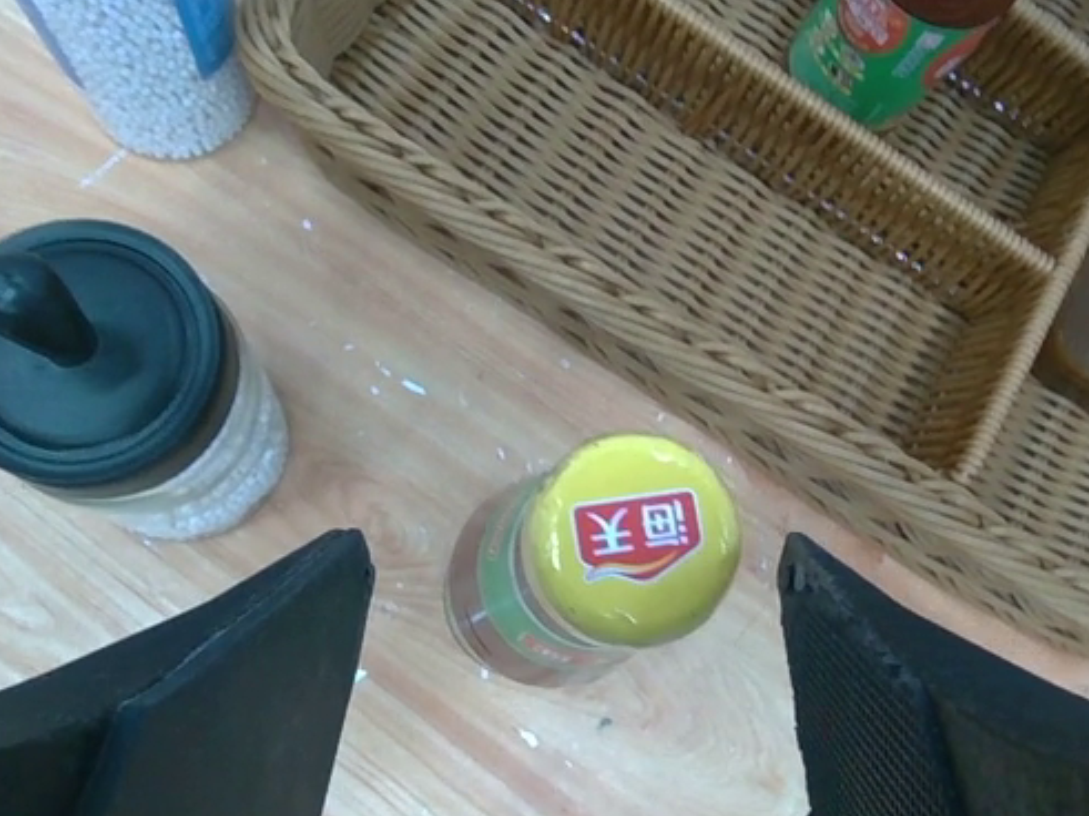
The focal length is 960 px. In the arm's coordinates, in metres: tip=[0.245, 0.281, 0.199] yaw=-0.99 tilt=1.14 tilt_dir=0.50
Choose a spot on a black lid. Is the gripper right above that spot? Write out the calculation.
Black lid: pixel (83, 355)
Going straight down, the gripper lands at: (563, 558)
Offset right in the image ≈ -0.097 m
Offset up in the image ≈ 0.049 m
Image right, in the arm's axes = (cos(yaw), sin(yaw)) = (cos(-0.99), sin(-0.99)) = (0.549, -0.836)
Image up, in the arm's axes = (-sin(yaw), cos(yaw)) = (0.836, 0.549)
Move = offset right × image right + offset up × image up = -0.097 × (0.549, -0.836) + 0.049 × (0.836, 0.549) = (-0.012, 0.108) m
New position = tip + move = (0.245, 0.281) + (-0.012, 0.108) = (0.233, 0.389) m
Length of the move = √((-0.012)² + 0.108²) = 0.109 m
Lined up (within 0.02 m)? 0.109 ≥ 0.02, so no
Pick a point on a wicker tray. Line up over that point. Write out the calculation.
Wicker tray: pixel (515, 56)
Going straight down, the gripper lands at: (563, 558)
Offset right in the image ≈ 0.000 m
Offset up in the image ≈ 0.209 m
Image right, in the arm's axes = (cos(yaw), sin(yaw)) = (cos(-0.99), sin(-0.99)) = (0.549, -0.836)
Image up, in the arm's axes = (-sin(yaw), cos(yaw)) = (0.836, 0.549)
Move = offset right × image right + offset up × image up = 0.000 × (0.549, -0.836) + 0.209 × (0.836, 0.549) = (0.175, 0.115) m
New position = tip + move = (0.245, 0.281) + (0.175, 0.115) = (0.420, 0.396) m
Length of the move = √(0.175² + 0.115²) = 0.209 m
Lined up before the move (within 0.02 m)? 0.209 ≥ 0.02, so no
